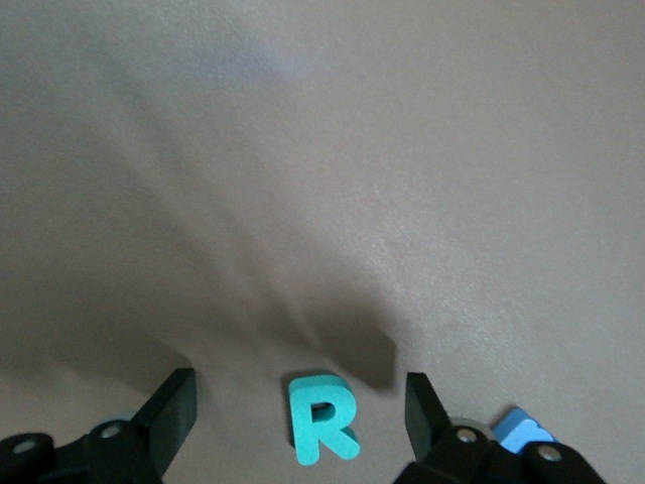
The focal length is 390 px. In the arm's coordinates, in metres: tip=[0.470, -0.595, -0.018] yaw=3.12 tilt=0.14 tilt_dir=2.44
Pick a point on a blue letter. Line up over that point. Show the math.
Blue letter: at (324, 424)
Going straight down, the gripper lands at: (301, 394)
Gap right in the picture ≈ 0.008 m
Gap up in the picture ≈ -0.004 m
Picture right, in the arm's axes = (cos(yaw), sin(yaw)) = (cos(3.12), sin(3.12)) = (-1.000, 0.022)
Picture up, in the arm's axes = (-sin(yaw), cos(yaw)) = (-0.022, -1.000)
Move = gap right × picture right + gap up × picture up = 0.008 × (-1.000, 0.022) + (-0.004) × (-0.022, -1.000) = (-0.008, 0.004) m
New position = tip + move = (0.470, -0.595) + (-0.008, 0.004) = (0.462, -0.591) m
Length of the move = √((-0.008)² + 0.004²) = 0.009 m
Lined up before the move (within 0.02 m)? 0.009 < 0.02, so yes
